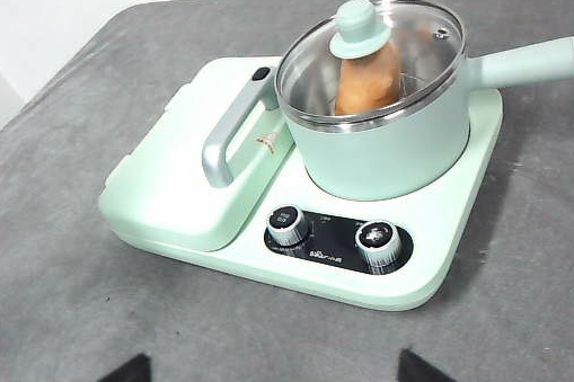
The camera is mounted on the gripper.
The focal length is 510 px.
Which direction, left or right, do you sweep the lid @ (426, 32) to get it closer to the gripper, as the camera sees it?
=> left
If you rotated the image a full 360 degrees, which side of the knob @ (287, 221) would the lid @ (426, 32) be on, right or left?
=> right
